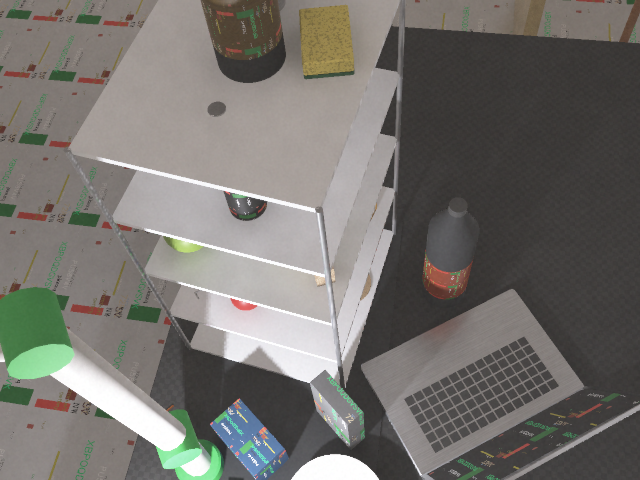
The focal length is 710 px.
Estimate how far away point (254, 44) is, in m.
0.833
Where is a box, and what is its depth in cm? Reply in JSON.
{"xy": [250, 440], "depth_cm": 123.0}
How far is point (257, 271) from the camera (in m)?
1.114
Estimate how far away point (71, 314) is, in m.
2.214
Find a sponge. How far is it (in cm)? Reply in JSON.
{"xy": [326, 42], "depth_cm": 87.3}
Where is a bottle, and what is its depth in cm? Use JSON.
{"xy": [449, 254], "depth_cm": 122.9}
